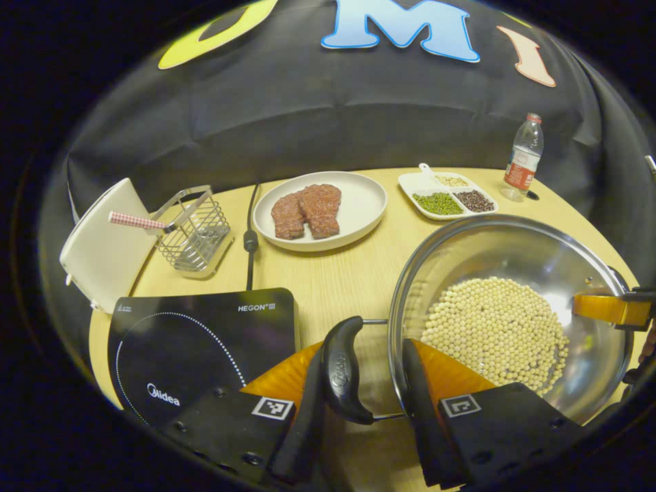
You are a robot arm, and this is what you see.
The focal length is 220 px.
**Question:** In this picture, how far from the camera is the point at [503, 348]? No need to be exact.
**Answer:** 5 inches

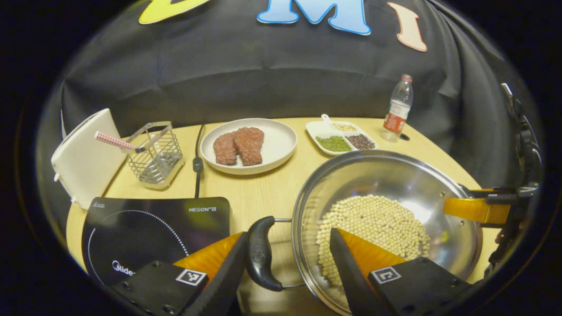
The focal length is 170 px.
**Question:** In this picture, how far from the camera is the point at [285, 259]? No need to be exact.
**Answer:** 7 inches

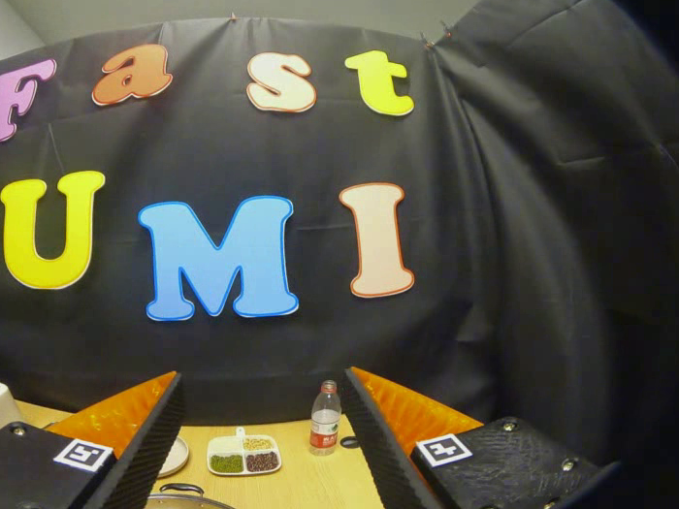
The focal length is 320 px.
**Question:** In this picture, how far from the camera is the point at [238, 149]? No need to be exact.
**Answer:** 27 inches

